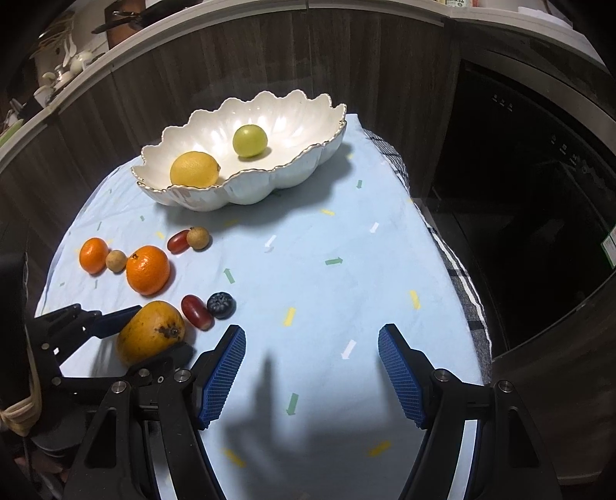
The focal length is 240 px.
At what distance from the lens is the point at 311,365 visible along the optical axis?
147 mm

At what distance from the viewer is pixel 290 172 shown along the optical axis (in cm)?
19.9

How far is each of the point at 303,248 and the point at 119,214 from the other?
0.296 metres

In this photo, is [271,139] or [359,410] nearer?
[359,410]

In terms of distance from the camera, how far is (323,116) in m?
0.282

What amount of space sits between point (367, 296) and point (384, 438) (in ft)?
0.337

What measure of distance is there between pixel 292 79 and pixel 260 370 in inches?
25.30

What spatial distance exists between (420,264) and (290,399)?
143 mm

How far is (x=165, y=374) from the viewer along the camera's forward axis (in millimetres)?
119

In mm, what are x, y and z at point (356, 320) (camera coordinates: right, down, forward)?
(32, 39, 163)

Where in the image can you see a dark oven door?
[539,192]

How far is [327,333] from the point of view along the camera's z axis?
16.0cm

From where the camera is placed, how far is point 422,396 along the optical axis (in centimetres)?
6.0

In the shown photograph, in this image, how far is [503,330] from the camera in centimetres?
41.3

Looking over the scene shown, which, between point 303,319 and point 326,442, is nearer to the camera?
point 326,442

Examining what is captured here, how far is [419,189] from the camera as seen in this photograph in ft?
2.583

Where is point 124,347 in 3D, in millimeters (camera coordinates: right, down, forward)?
(-137, 61, 126)

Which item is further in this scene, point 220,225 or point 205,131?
point 205,131
